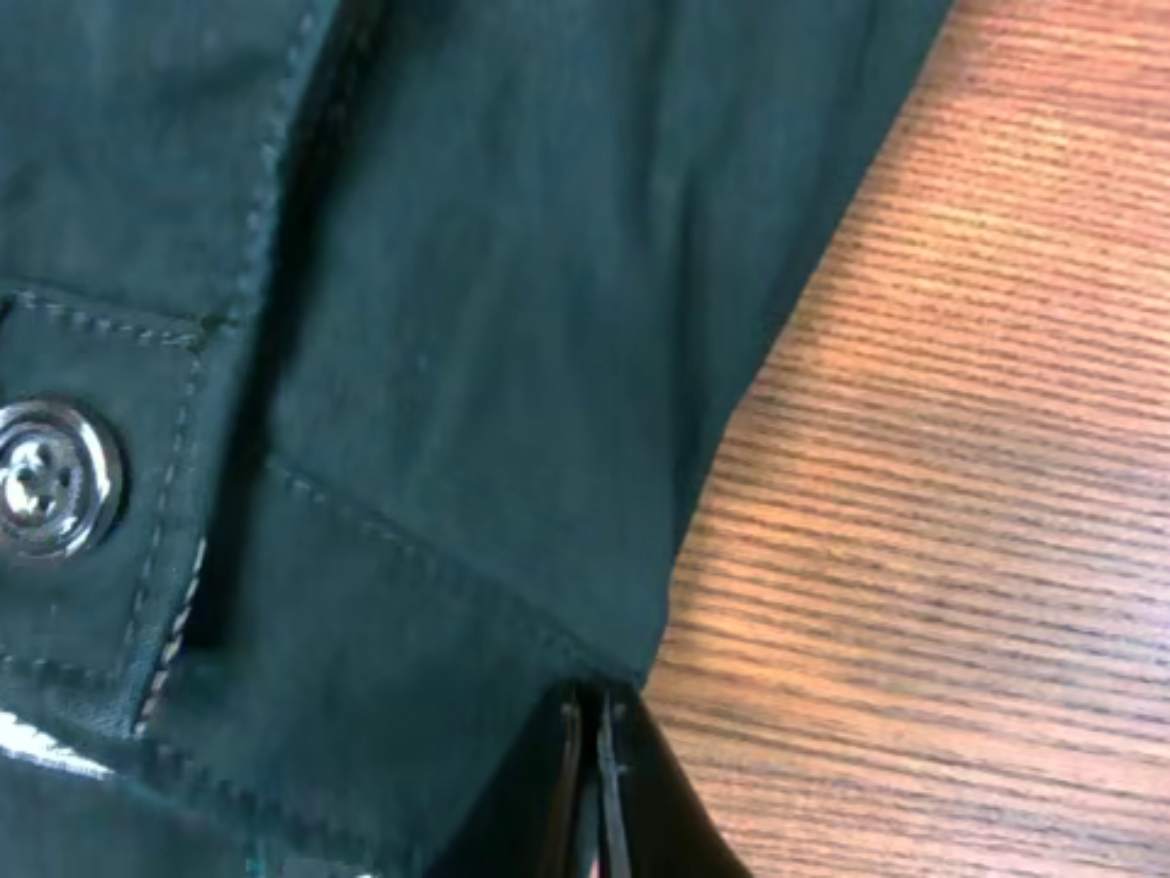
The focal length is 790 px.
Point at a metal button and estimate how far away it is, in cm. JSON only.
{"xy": [42, 476], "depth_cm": 11.3}
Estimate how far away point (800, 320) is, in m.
0.12
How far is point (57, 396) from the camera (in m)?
0.11
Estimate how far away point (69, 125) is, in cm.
11.3
